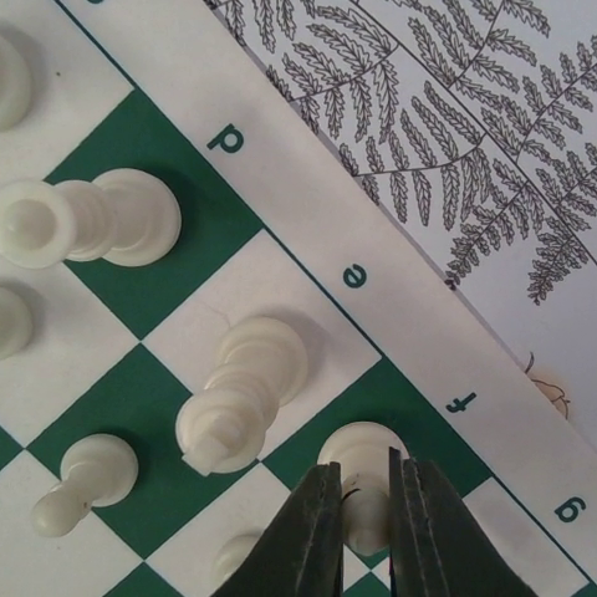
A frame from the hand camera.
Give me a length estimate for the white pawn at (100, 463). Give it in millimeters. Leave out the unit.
23

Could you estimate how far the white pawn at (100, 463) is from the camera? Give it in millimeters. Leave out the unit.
111

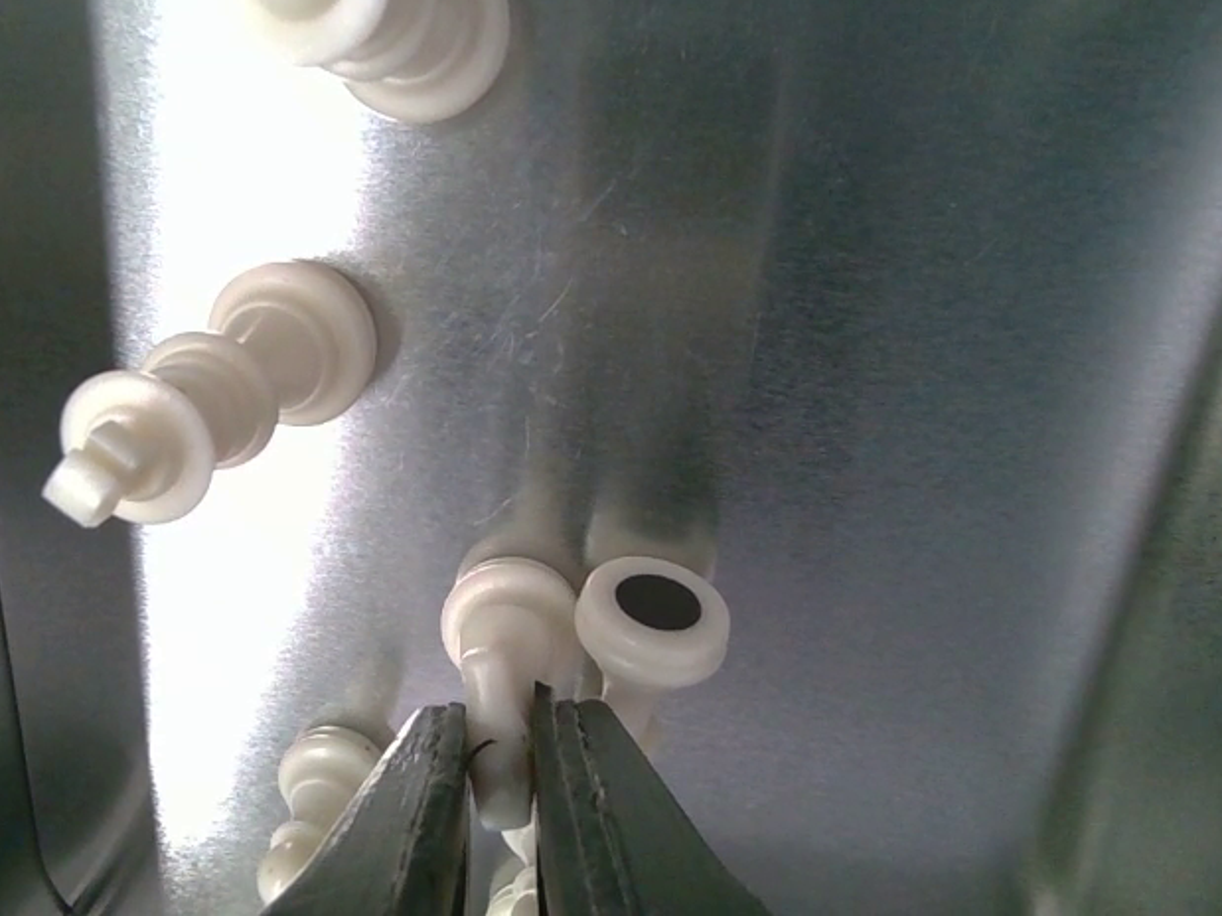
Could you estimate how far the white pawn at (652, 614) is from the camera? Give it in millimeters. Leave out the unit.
98

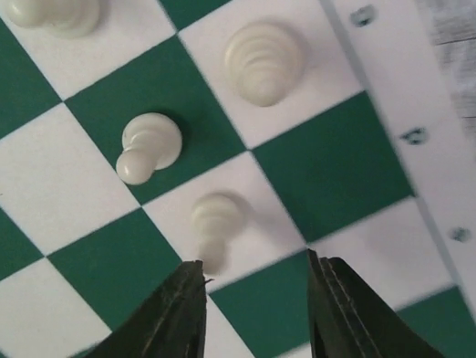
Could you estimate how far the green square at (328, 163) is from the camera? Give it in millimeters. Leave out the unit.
114

